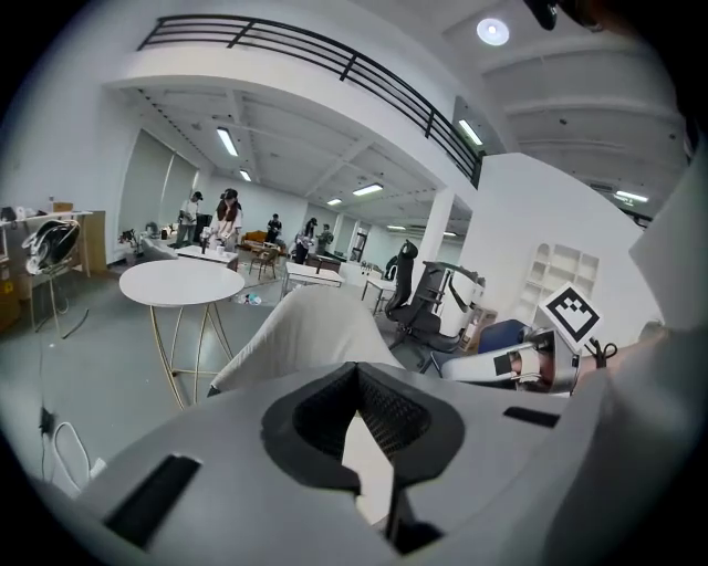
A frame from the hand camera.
depth of pixel (416,196)
(Unit: feet) Just the number. -> 11
Say the depth of pixel (376,243). (Unit: feet) Just the number. -> 17
If I'm looking through this camera, how far away is pixel (399,282) (feet)? Just the number. -> 5
